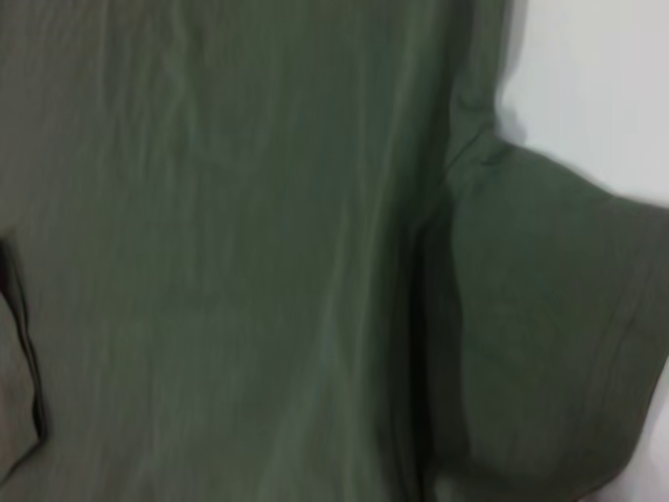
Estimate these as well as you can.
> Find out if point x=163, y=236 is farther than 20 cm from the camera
yes
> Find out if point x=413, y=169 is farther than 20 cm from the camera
yes
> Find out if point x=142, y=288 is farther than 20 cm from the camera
yes
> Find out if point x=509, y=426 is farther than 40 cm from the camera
no
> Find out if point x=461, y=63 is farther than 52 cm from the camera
no
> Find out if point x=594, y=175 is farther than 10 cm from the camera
yes
